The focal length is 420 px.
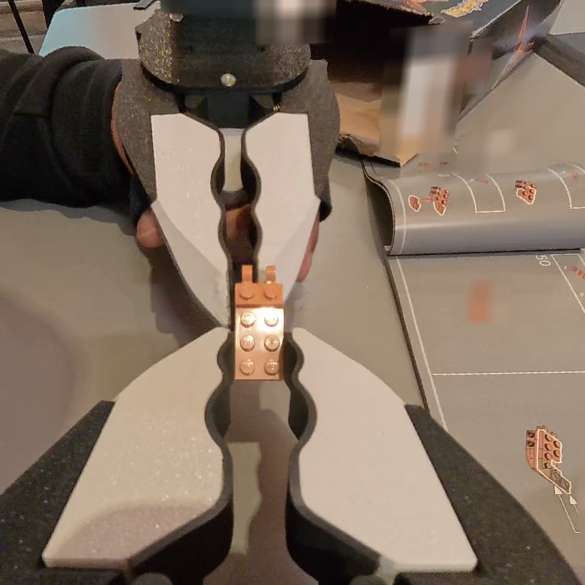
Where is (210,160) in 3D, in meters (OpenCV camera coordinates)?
(-0.034, -0.048, 0.174)

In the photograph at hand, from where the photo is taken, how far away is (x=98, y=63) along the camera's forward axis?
0.955 feet

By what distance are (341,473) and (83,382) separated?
188mm

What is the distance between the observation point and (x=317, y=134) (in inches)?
7.36

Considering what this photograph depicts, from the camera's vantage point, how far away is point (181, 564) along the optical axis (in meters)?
0.06

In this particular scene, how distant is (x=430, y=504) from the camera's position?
6.9 cm

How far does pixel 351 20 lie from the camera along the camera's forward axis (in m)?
0.54

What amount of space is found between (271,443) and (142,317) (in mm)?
114

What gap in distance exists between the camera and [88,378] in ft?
0.71

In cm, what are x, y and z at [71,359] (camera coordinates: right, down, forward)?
(-12.7, 4.1, 22.5)

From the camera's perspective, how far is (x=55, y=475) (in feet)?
0.22

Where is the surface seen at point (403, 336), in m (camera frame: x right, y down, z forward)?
(0.063, 0.029, 0.245)

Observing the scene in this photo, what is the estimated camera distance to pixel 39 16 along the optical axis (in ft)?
10.30

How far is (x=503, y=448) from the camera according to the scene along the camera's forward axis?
19.4cm
